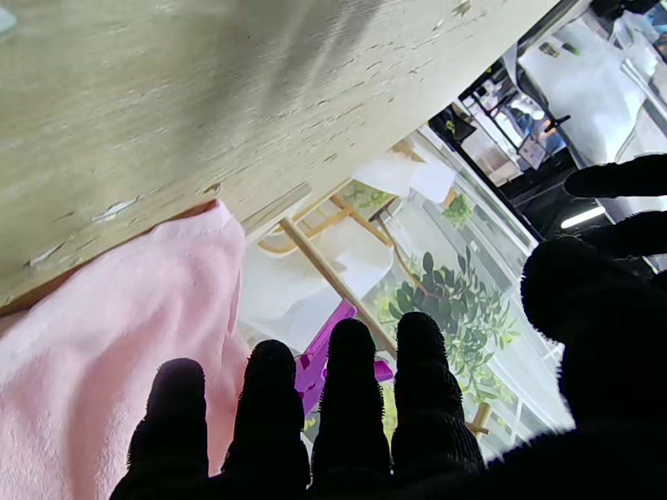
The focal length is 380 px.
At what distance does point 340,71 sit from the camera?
22.4 centimetres

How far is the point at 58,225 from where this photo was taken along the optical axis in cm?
15.6

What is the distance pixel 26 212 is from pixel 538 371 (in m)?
0.974

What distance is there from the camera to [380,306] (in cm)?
75.2

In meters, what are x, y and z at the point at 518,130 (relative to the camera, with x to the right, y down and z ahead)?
(1.969, -1.273, 3.905)

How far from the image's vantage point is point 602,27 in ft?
5.538

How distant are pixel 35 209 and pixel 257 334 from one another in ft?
1.694

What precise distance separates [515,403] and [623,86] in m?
1.617

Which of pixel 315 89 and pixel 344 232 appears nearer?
pixel 315 89

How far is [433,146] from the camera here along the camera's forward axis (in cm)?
98.0

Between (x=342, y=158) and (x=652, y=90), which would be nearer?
(x=342, y=158)

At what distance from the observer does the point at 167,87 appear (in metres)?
0.130

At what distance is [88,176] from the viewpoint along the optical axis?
14.0cm

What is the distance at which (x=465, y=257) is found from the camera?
85.1 cm

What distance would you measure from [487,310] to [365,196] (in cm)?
38.2

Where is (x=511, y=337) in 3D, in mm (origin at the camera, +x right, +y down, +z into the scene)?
(413, 202, 853)

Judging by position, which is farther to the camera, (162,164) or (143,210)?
(143,210)
